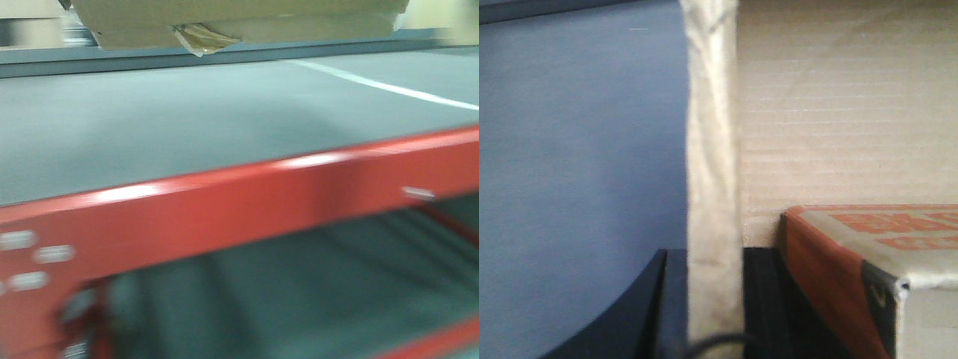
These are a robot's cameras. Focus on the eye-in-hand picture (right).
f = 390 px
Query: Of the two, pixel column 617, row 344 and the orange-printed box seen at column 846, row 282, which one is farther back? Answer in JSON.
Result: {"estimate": "orange-printed box seen at column 846, row 282"}
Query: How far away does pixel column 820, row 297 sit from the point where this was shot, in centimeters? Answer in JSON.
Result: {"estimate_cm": 15.8}
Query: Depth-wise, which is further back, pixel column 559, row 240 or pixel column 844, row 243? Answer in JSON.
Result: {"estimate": "pixel column 559, row 240"}
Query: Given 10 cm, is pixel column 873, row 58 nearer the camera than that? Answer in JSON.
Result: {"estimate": false}
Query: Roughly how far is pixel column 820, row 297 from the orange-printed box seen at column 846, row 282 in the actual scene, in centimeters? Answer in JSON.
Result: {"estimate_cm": 3.5}
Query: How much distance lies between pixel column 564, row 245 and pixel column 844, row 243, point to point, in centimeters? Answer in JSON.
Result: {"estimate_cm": 44.1}
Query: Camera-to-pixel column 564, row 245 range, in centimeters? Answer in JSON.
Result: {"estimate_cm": 50.2}
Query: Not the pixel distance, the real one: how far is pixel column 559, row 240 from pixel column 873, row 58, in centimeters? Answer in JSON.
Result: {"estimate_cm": 42.7}
